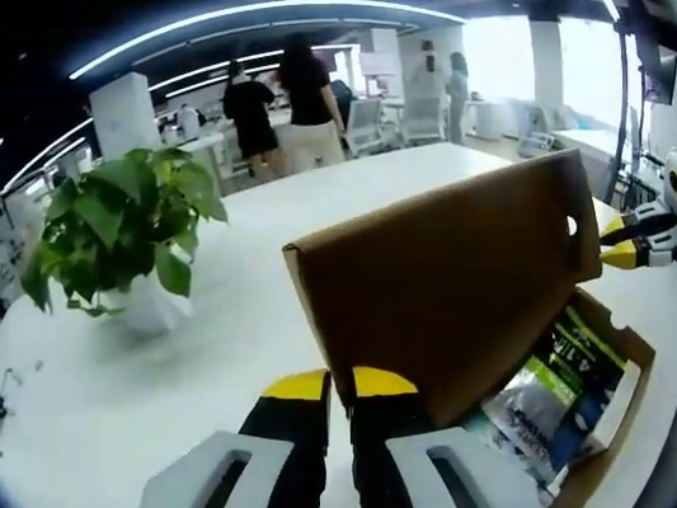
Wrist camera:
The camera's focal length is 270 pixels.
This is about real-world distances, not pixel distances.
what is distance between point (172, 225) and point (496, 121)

approximately 5.06 m

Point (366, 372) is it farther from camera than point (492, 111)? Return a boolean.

false

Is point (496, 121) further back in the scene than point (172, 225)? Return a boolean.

true

